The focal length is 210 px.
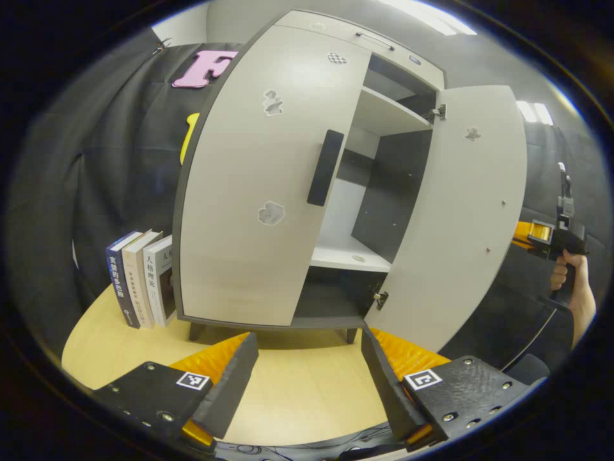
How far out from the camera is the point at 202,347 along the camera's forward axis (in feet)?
1.337

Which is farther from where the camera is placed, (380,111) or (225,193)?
(380,111)

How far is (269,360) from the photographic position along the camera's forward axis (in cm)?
43.1

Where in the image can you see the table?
[297, 390]

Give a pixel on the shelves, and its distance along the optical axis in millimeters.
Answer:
(348, 255), 520 millimeters

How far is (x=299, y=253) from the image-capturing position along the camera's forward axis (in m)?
0.398

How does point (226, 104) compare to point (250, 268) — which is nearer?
point (226, 104)

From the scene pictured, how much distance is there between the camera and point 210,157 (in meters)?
0.298

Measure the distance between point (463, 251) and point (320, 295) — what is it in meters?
0.468

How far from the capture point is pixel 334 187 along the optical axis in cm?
68.6

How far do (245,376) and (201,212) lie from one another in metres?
0.303

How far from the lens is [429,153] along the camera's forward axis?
419 mm

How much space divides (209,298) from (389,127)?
724 mm

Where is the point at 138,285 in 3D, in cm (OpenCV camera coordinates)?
(-39.3, 14.3, 33.9)

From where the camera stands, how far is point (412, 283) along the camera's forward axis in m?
0.422

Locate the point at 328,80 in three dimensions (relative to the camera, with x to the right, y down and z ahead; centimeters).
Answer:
(4.1, -33.2, 29.7)

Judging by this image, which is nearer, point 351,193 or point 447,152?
point 447,152

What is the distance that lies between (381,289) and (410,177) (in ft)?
1.189

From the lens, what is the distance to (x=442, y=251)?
0.358m

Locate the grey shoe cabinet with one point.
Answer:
(290, 25)
